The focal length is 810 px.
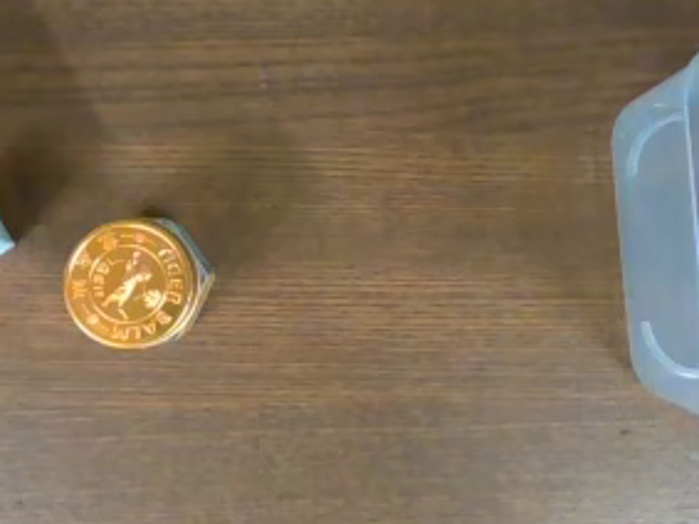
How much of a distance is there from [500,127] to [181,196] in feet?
0.397

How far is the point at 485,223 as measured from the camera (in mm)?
299

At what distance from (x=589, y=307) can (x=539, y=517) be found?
80 millimetres

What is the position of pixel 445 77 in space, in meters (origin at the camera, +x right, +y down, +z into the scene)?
(0.036, -0.069, 0.299)

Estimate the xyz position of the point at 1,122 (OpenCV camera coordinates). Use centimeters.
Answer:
(-12.7, -5.1, 28.8)

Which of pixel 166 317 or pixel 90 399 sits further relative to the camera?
pixel 90 399

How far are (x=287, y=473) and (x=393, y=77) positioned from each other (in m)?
0.150

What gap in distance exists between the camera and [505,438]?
0.298 m

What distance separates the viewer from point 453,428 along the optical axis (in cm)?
29.7

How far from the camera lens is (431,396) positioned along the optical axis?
11.67 inches

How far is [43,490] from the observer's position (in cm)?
28.7

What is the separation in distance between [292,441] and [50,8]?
0.182 meters

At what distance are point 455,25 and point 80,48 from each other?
0.458 feet

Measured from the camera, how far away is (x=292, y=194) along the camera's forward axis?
295 millimetres

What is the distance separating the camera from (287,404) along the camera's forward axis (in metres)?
0.293

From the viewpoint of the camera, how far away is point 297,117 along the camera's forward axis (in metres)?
0.295

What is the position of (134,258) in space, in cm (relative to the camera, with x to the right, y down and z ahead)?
(-6.4, -0.1, 23.7)

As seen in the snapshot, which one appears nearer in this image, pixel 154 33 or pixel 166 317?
pixel 166 317

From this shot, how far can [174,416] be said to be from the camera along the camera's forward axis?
29.0cm

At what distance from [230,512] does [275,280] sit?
8.5 centimetres
